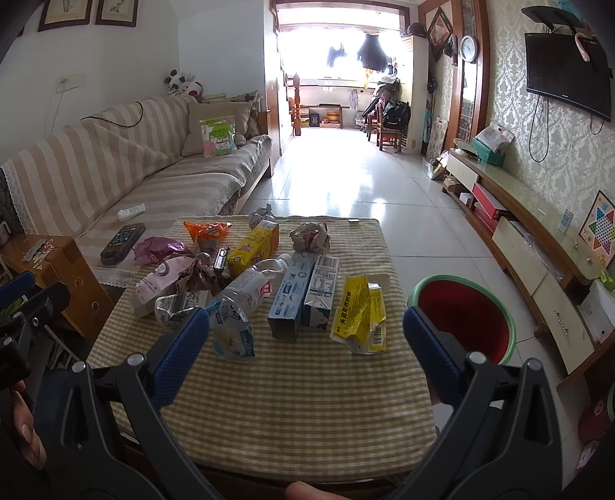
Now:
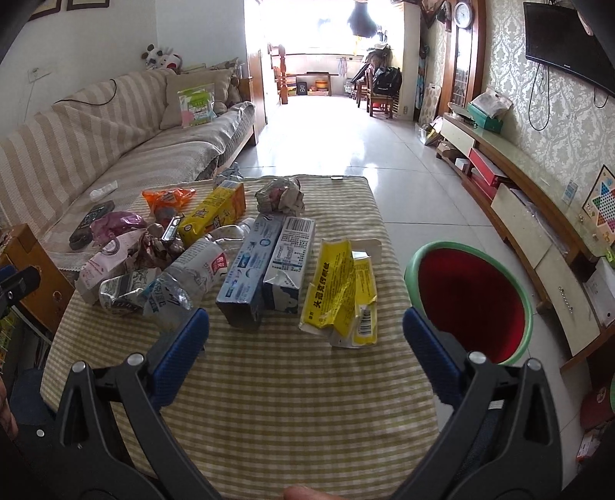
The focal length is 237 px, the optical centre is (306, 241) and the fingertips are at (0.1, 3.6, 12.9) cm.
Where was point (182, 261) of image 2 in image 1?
[236, 286]
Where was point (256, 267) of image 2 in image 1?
[297, 293]
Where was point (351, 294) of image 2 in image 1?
[367, 314]
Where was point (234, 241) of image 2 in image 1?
[274, 272]
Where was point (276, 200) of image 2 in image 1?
[308, 241]
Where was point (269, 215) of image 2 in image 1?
[303, 253]
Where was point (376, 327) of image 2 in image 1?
[385, 339]
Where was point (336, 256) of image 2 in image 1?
[356, 287]
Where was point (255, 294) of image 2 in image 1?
[298, 313]
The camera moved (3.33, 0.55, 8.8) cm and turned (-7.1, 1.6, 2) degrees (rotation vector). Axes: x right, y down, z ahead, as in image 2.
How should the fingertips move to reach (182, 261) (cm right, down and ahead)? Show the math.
In image 1: (236, 286)
Lens distortion: too large to triangulate
Depth: about 24.2 cm
Right of the camera: about -14.1 cm
Down from the camera: about 2.3 cm
From the fingertips = (right, down, depth) - fingertips = (-14.1, 2.3, 24.2) - (0.1, 3.6, 12.9) = (-14.2, -1.3, 11.3) cm
Would closing now pinch that exact spot? no
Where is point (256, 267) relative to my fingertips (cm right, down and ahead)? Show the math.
In image 1: (297, 293)
Lens distortion: small
With the camera's turn undone = (297, 293) rotated by (7.1, -1.6, -2) degrees = (292, 263)
Disparity in x = 292 - 256 = 36 px
Pixels from centre = 292 - 306 = -14 px
Depth = (focal length * move right - pixels from centre * move ahead) / disparity = (237 * 3.33 - (-14) * 8.8) / 36 = (789.21 - (-123.2)) / 36 = 912.41 / 36 = 25.3 cm
Right of the camera = (x - centre x) * depth / focal length = (256 - 306) * 25.3 / 237 = -5.3 cm
Down from the camera = (y - centre y) * depth / focal length = (267 - 241) * 25.3 / 237 = 2.8 cm
From the fingertips = (right, down, depth) - fingertips = (-5.3, 2.8, 25.3) - (0.1, 3.6, 12.9) = (-5.4, -0.8, 12.4) cm
Would closing now pinch that exact spot? no
